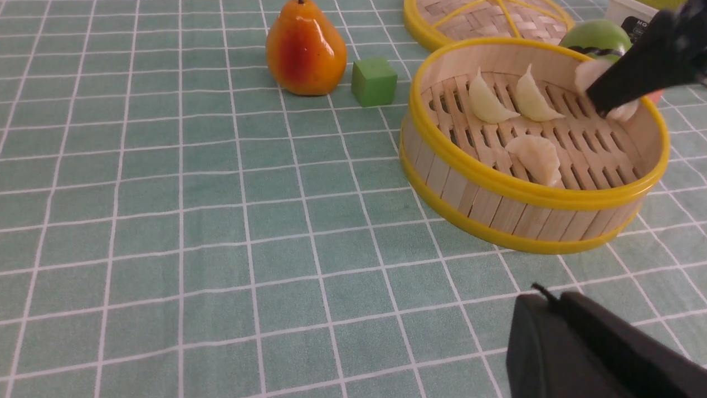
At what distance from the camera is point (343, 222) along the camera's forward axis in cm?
40.1

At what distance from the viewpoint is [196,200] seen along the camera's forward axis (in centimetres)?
40.5

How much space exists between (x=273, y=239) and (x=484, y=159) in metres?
0.189

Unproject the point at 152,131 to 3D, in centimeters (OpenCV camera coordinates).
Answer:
(-18.1, -6.1, 45.7)

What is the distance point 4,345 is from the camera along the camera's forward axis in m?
0.311

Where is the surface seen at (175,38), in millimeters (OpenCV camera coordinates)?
(-199, -179, 568)

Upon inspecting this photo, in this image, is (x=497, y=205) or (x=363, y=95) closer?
(x=497, y=205)

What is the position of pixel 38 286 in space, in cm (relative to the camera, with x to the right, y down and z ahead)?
(-21.3, 5.9, 34.2)

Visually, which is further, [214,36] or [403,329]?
[214,36]

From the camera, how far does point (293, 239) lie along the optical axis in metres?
0.385

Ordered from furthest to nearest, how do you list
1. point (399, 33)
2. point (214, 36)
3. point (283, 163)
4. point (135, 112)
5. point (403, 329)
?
point (399, 33) > point (214, 36) > point (135, 112) > point (283, 163) > point (403, 329)

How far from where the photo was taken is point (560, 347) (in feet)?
0.302

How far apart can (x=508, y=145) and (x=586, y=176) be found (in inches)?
2.71

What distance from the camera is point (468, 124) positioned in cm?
46.2

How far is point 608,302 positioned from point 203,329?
0.944ft

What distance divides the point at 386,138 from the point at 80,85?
0.992 feet

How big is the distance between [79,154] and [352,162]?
0.232 metres

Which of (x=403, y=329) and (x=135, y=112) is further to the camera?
(x=135, y=112)

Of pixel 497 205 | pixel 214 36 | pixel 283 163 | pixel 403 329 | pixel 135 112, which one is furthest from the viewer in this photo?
pixel 214 36

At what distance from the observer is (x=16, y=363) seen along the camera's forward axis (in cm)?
30.4

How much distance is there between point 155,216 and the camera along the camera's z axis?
390 millimetres

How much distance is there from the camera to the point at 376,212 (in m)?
0.412
